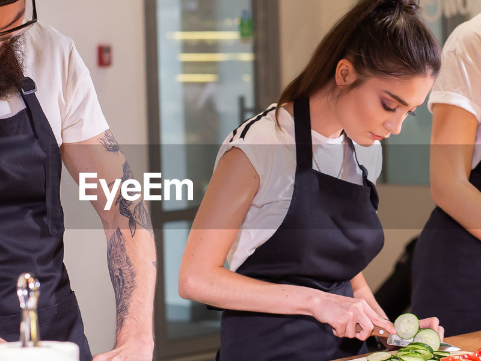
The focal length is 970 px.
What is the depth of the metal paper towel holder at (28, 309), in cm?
88.6
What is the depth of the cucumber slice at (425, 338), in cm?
192.2
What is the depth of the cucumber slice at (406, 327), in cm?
195.1
